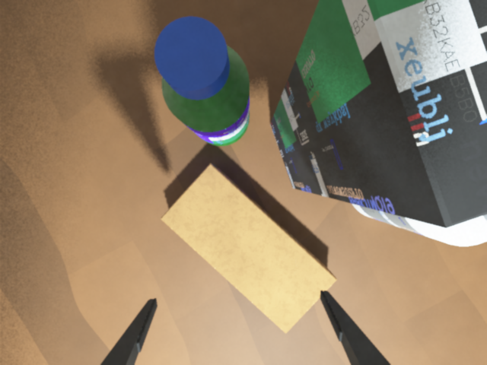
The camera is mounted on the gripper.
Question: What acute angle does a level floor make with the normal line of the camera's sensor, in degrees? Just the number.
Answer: 88

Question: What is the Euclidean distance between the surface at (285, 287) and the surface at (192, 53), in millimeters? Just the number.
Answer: 170

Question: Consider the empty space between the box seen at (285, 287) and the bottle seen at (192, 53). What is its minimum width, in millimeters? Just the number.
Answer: 16

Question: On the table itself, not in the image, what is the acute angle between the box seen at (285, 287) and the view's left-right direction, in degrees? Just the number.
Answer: 42

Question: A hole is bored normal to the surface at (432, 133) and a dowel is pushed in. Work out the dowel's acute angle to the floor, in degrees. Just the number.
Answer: 90

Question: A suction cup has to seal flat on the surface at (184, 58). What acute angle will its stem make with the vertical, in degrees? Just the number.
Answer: 0

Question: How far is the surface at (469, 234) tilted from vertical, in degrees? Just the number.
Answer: 28

